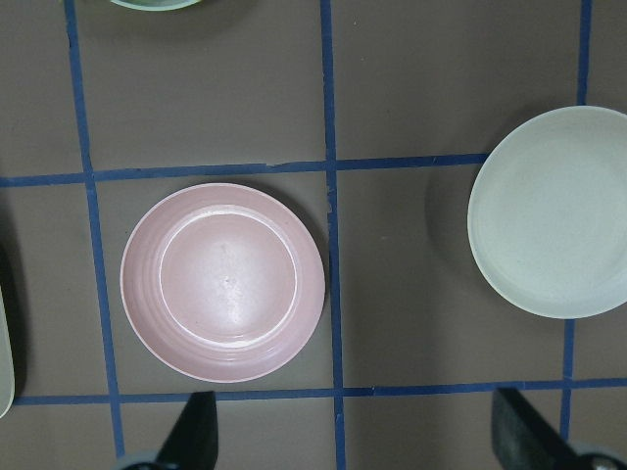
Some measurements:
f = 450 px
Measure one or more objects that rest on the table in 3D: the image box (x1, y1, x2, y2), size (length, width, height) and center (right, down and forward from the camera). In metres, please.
pink plate: [121, 183, 324, 383]; [0.201, 0.200, 0.017]; [-0.092, 0.050, 0.470] m

